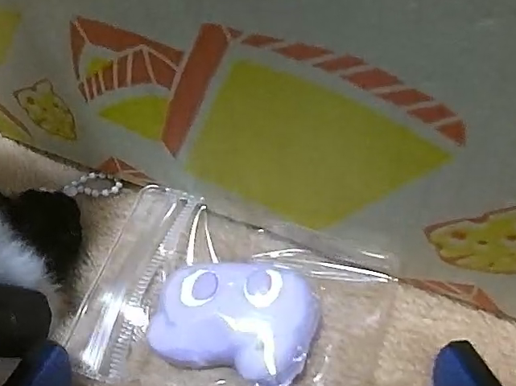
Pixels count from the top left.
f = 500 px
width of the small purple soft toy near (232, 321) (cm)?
2.7 centimeters, roughly.
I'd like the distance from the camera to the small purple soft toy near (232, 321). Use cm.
It's 11.4 centimeters away.
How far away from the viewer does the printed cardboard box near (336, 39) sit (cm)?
It's 7.3 centimeters away.
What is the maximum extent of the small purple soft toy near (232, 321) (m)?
Around 0.040 meters, longest side.
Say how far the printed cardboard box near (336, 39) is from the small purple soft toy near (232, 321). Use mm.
That's roughly 69 millimeters.
